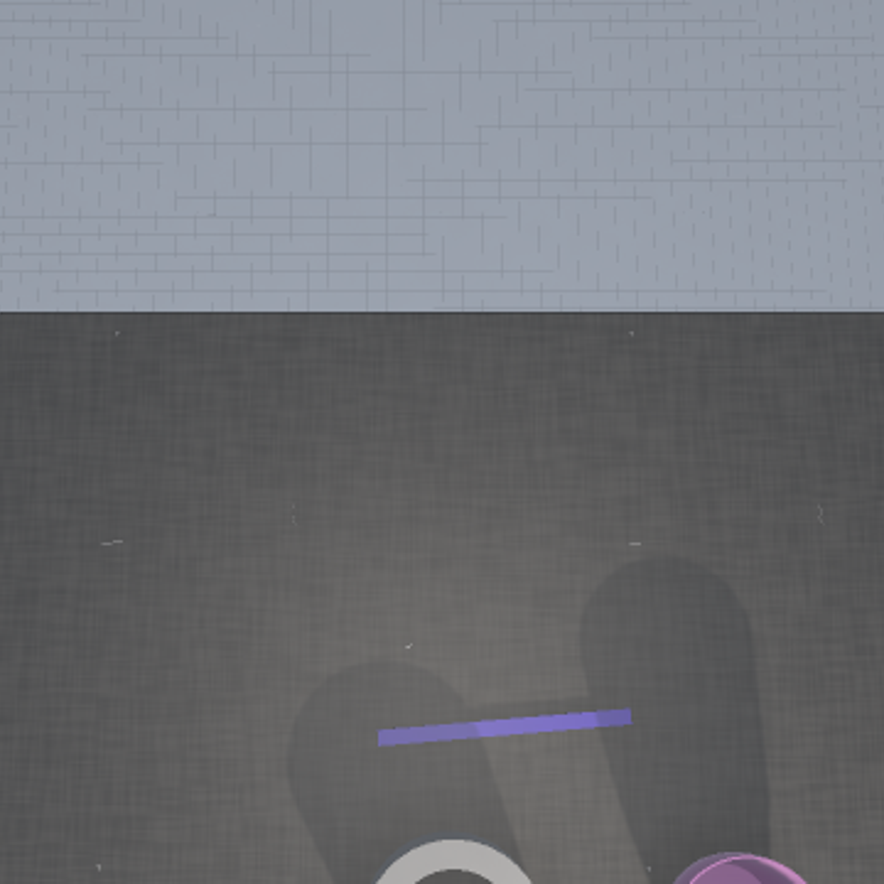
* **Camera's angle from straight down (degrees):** 10 degrees
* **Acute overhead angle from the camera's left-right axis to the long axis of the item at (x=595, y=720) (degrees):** 5 degrees
